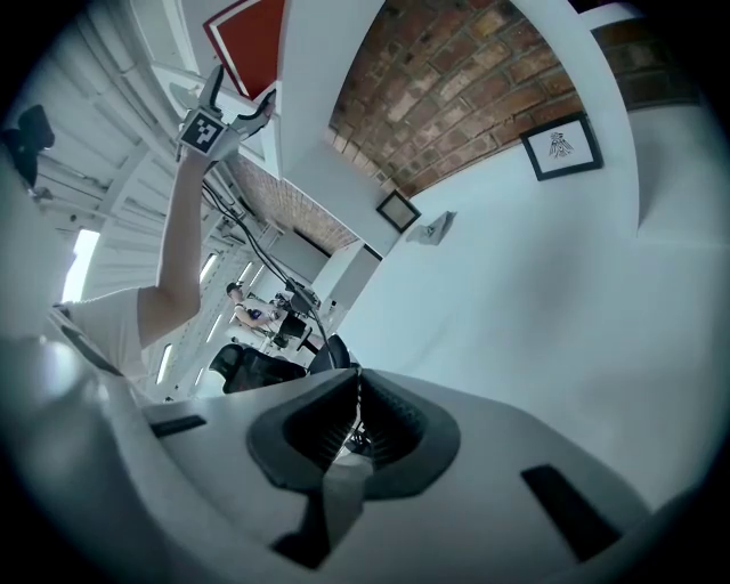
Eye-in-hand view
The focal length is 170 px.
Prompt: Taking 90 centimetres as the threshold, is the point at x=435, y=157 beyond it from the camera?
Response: No

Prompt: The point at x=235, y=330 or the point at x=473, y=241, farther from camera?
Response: point at x=235, y=330

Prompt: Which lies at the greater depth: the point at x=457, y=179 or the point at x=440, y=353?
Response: point at x=457, y=179

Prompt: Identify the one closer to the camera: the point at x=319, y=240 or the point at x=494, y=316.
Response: point at x=494, y=316

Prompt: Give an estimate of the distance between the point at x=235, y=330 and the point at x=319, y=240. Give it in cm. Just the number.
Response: 349.5

